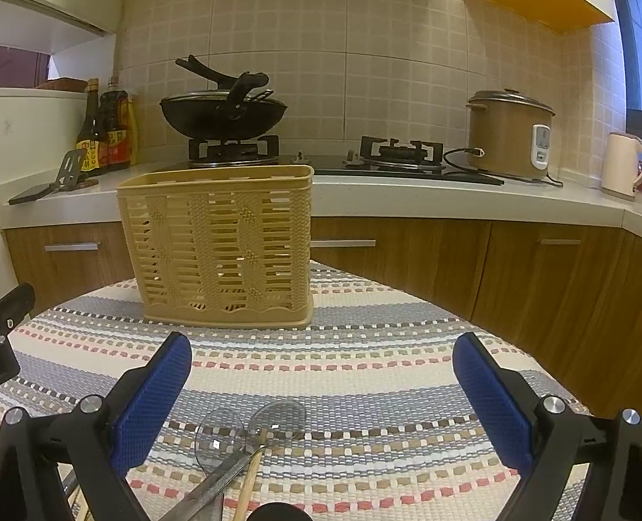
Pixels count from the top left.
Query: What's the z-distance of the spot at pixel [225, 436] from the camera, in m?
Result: 0.190m.
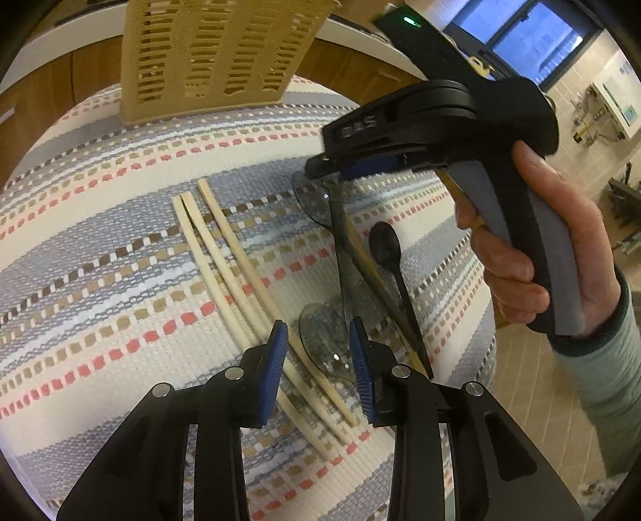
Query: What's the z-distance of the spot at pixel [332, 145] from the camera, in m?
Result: 0.113m.
